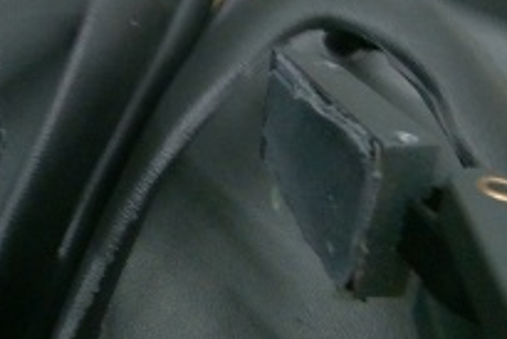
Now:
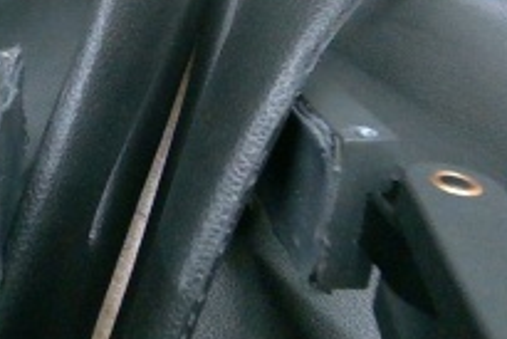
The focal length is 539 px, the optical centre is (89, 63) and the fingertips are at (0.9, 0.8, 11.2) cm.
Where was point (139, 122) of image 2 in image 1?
[109, 158]
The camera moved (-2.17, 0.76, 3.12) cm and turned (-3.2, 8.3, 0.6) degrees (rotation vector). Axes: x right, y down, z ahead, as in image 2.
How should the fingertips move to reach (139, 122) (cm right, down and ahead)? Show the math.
Same point in image 1: (109, 158)
Lens distortion: small
With the camera's turn undone = (109, 158) rotated by (3.2, -8.3, -0.6) degrees = (32, 128)
Parallax in x = 32 - 139 = -107 px
Pixels from centre = 32 - 89 = -57 px
Depth = (focal length * move right - pixels from centre * move ahead) / parallax = (539 * (-2.17) - (-57) * 3.12) / (-107) = (-1169.63 - (-177.84)) / (-107) = -991.79 / (-107) = 9.3 cm
Right of the camera = (x - centre x) * depth / focal length = (139 - 89) * 9.3 / 539 = 0.9 cm
Down from the camera = (y - centre y) * depth / focal length = (122 - 63) * 9.3 / 539 = 1.0 cm
From the fingertips = (right, down, depth) - fingertips = (0.9, 1.0, 9.3) - (0.9, 0.8, 11.2) = (0.0, 0.2, -1.9) cm
Between the fingers? yes
